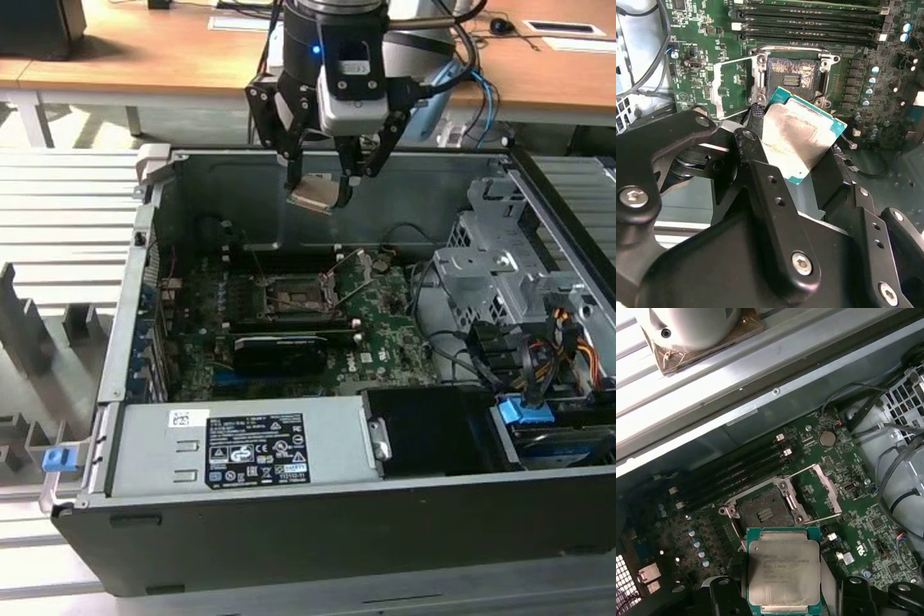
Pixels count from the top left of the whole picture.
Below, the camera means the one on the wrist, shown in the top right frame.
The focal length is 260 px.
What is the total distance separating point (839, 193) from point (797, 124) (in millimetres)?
42

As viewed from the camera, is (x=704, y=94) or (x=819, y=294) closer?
(x=819, y=294)

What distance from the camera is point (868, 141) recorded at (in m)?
0.344

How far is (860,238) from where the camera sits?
8.2 cm

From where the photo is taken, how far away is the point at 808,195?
0.281 meters

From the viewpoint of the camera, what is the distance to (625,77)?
22.7cm

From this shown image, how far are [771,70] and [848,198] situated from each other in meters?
0.215

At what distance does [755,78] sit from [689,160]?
0.671ft

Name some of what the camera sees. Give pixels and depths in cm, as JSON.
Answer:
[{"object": "socket", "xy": [790, 73], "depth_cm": 29.1}, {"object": "cover", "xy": [733, 84], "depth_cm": 30.5}]

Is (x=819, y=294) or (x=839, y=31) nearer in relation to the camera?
(x=819, y=294)

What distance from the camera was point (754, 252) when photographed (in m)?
0.067

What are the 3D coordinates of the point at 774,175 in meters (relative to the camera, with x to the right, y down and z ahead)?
(0.001, 0.007, 0.086)

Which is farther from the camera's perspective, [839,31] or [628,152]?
[839,31]

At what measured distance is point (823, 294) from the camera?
62 mm

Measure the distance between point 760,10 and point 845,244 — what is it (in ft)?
0.806

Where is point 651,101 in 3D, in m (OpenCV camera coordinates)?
(-0.158, -0.070, 0.340)

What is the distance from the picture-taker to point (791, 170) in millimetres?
146

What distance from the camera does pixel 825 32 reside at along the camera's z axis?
0.266 m
